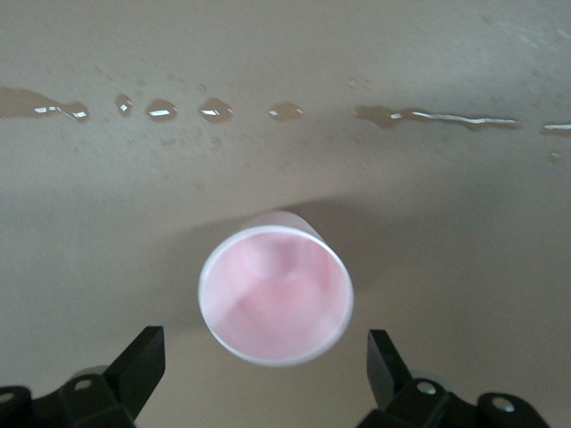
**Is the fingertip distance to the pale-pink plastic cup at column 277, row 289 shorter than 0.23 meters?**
yes

